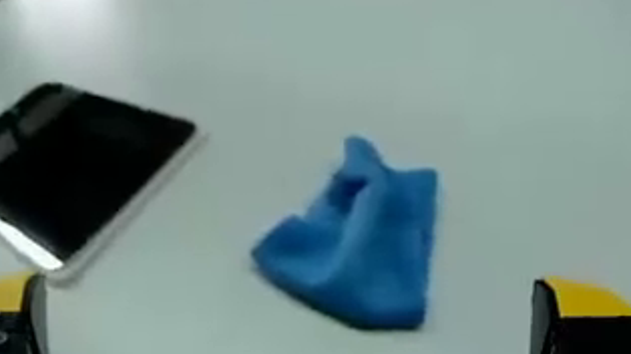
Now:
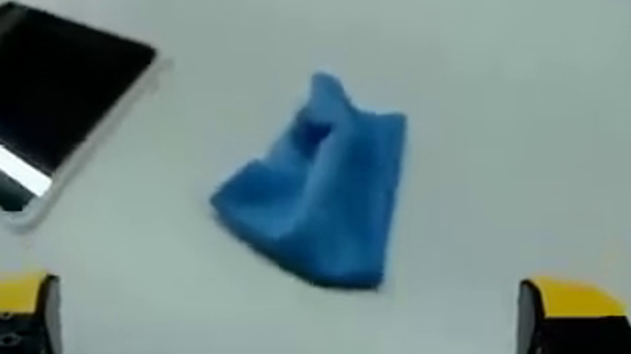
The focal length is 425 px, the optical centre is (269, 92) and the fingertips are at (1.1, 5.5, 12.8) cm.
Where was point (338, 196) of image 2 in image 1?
[375, 245]
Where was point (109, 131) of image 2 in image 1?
[152, 195]
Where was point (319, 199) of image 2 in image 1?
[356, 248]
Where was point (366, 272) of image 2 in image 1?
[407, 314]
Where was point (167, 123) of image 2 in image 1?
[207, 189]
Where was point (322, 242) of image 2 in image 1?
[360, 287]
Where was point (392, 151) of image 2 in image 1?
[426, 204]
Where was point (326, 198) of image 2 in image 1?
[363, 247]
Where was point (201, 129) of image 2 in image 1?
[240, 193]
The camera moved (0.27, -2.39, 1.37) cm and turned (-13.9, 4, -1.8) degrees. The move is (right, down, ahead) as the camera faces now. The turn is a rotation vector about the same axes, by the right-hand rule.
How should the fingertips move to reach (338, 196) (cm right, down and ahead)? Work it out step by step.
Same point in image 1: (375, 245)
Lens distortion: too large to triangulate
Estimated depth ≈ 19.9 cm
Right of the camera = (x - centre x) * depth / focal length = (338 - 269) * 19.9 / 425 = 3.2 cm
Down from the camera = (y - centre y) * depth / focal length = (196 - 92) * 19.9 / 425 = 4.9 cm
Offset = (right, down, depth) - fingertips = (3.2, 4.9, 19.9) - (1.1, 5.5, 12.8) = (2.1, -0.6, 7.1) cm
Would closing now pinch that exact spot? no
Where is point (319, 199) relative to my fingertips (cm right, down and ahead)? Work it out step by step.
Same point in image 1: (356, 248)
Lens distortion: too large to triangulate
Estimated depth ≈ 19.6 cm
Right of the camera ≈ 2.4 cm
Down from the camera ≈ 5.1 cm
Offset = (right, down, depth) - fingertips = (2.4, 5.1, 19.6) - (1.1, 5.5, 12.8) = (1.3, -0.4, 6.8) cm
Would closing now pinch that exact spot? no
